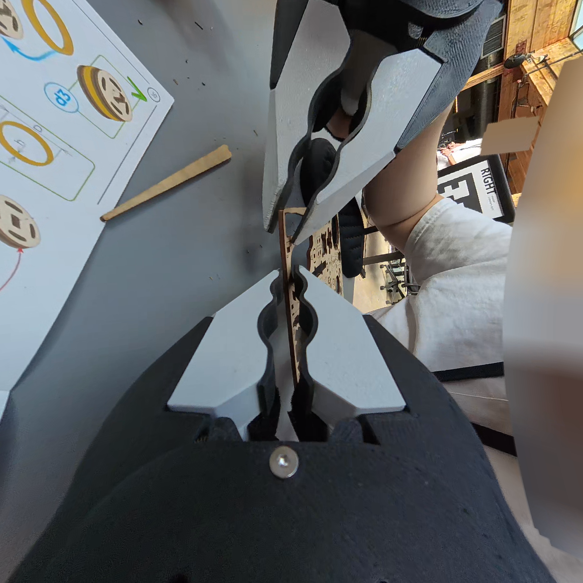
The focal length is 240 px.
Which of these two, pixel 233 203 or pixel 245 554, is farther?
pixel 233 203

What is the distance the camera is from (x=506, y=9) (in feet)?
15.497

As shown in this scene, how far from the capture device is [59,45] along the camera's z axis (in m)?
0.096

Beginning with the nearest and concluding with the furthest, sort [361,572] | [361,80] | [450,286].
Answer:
[361,572] → [361,80] → [450,286]

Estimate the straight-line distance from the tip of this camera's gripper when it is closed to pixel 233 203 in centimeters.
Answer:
6.5

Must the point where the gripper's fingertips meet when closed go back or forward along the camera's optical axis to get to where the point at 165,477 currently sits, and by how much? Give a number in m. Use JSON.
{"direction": "back", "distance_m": 0.105}

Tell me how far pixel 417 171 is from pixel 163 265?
0.314 meters

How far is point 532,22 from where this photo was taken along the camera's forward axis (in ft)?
15.598

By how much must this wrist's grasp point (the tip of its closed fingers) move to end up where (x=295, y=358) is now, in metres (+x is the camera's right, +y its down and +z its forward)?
(0.003, 0.058, 0.007)

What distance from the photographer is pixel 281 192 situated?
0.121 metres

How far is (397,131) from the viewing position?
4.49 inches

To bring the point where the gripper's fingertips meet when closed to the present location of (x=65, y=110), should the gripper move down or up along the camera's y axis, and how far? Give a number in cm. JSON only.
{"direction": "up", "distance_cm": 5.6}

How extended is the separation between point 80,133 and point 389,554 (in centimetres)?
15.8

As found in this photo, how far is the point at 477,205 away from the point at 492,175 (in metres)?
0.095

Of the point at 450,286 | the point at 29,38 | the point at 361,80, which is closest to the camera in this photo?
the point at 29,38

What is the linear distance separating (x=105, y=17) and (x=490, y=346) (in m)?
0.389

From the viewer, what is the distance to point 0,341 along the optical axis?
0.242 ft

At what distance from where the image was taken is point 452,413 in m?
0.062

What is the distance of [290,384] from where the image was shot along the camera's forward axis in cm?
20.9

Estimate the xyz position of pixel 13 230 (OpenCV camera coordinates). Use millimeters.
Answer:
(-90, -20, 79)

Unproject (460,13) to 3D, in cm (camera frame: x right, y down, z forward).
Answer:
(7.2, -11.8, 10.4)

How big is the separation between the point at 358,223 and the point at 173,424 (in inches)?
14.18

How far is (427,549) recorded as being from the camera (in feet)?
0.130

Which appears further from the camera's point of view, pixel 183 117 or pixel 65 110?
pixel 183 117

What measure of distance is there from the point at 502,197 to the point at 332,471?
912mm

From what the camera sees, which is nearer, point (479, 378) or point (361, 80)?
point (361, 80)

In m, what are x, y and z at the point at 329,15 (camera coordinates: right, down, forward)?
(0.017, -0.123, 0.108)
